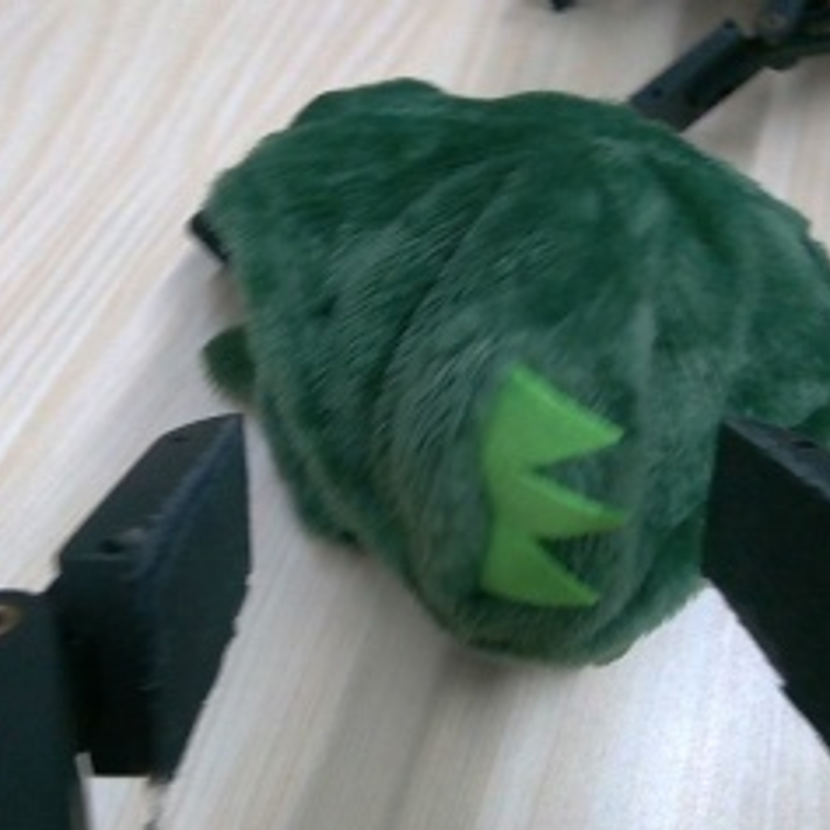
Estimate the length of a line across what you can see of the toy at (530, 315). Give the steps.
True size ≈ 12.5 cm
Endpoints: (308, 529), (703, 151)
Apparent size = √((703 − 308)² + (529 − 151)²) = 547 px
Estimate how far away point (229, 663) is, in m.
0.176
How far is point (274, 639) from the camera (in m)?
0.179
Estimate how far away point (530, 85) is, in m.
0.276
